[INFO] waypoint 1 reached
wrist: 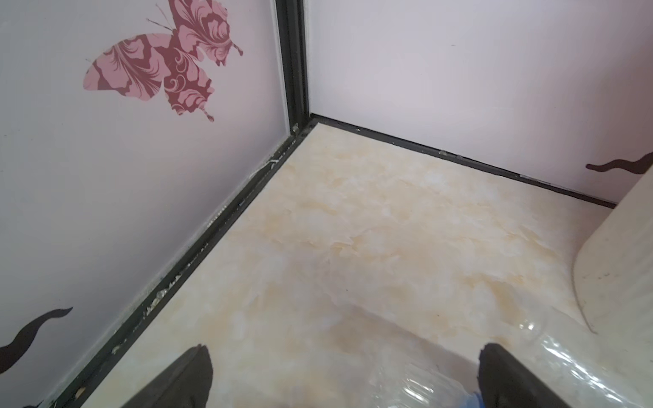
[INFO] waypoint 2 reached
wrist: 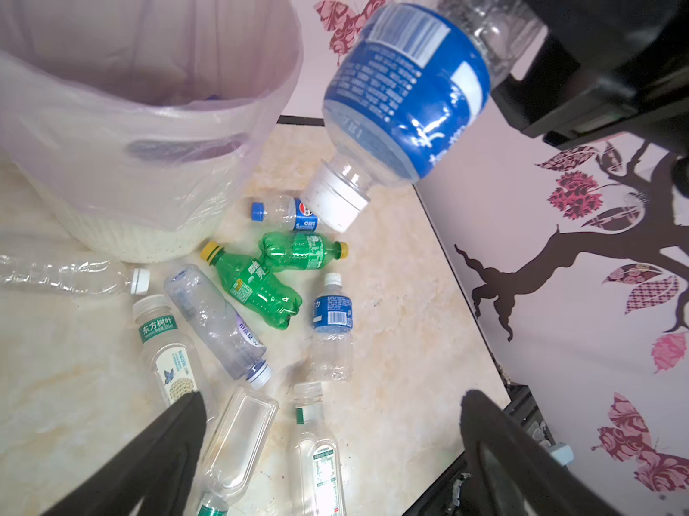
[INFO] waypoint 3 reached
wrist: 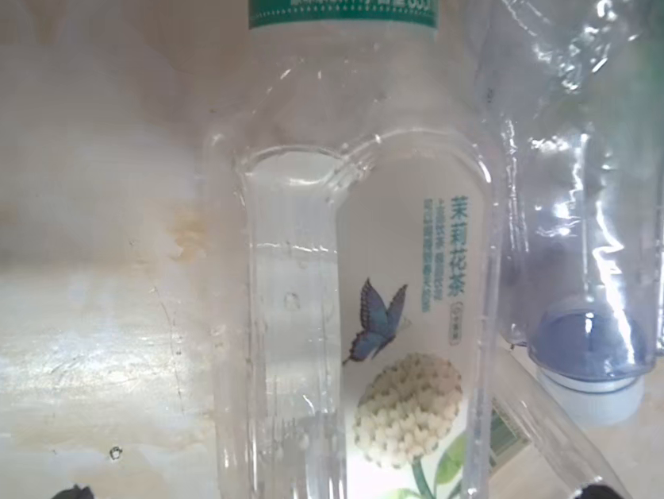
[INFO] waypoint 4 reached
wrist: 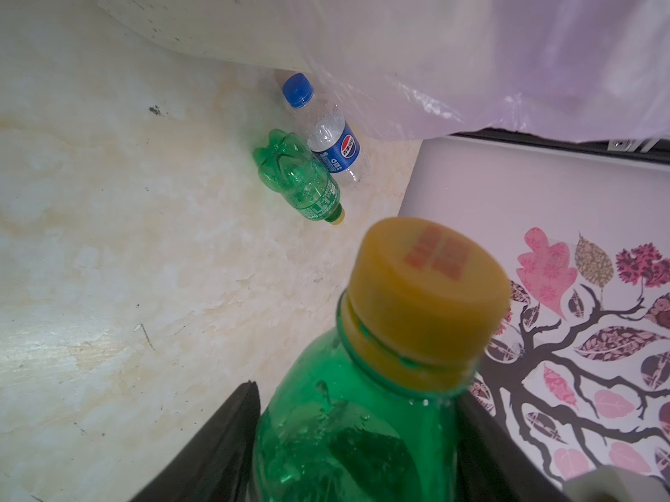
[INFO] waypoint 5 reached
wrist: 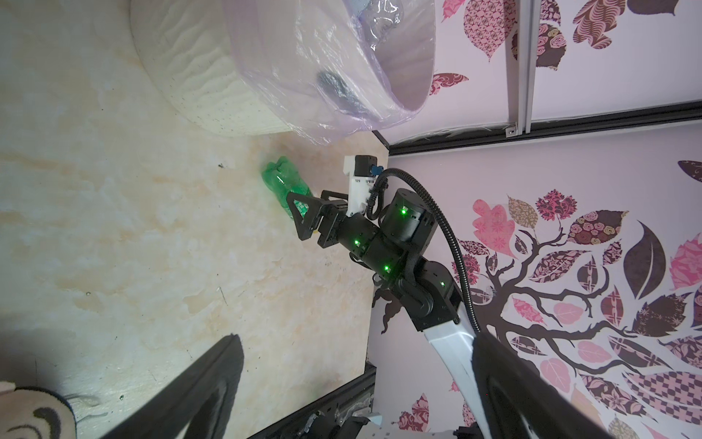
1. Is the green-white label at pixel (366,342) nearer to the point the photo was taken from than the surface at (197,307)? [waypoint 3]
yep
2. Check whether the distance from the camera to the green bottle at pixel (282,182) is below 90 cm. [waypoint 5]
yep
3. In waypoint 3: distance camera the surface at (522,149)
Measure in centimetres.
Roughly 13.9 cm from the viewpoint.
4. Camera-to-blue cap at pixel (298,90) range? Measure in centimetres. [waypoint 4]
Around 29.8 cm.
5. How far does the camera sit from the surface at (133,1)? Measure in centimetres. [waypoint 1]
The camera is 25.0 cm from the surface at (133,1).
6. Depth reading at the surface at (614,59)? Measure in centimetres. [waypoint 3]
Its depth is about 12.2 cm.
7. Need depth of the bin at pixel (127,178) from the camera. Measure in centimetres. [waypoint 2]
Its depth is about 18.3 cm.
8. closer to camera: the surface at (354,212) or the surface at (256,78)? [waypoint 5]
The surface at (256,78) is closer to the camera.
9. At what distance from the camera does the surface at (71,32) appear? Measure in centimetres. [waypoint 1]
22.1 cm or so.
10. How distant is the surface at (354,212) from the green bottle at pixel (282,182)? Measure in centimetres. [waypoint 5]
It comes to 14.8 cm.
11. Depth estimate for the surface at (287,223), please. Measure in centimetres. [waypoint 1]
Depth: 35.6 cm.
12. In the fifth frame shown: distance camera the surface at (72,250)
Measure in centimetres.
Roughly 25.6 cm.
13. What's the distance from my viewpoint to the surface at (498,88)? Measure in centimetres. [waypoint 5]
Somewhere near 63.3 cm.
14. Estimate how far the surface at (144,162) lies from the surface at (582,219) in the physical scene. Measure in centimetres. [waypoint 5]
Close to 91.5 cm.
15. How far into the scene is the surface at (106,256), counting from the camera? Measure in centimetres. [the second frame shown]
Depth: 36.5 cm.
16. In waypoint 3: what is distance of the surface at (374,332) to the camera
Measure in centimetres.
Depth: 10.2 cm.
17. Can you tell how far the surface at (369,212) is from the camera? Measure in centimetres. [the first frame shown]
Its depth is about 36.6 cm.
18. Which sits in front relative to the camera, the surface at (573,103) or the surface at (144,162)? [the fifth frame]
Going with the surface at (144,162).
